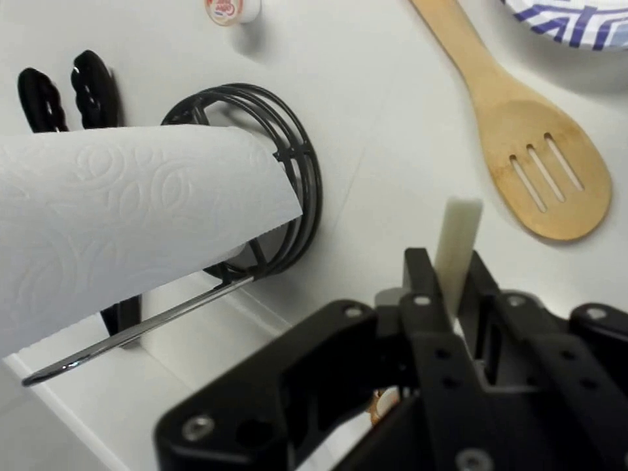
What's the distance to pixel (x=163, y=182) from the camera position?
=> 28.3 cm
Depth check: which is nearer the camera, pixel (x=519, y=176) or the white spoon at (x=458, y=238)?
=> The white spoon at (x=458, y=238)
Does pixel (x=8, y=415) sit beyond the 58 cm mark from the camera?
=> Yes
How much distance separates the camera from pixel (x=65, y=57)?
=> 52.9 cm
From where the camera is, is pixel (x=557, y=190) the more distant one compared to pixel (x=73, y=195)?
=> Yes
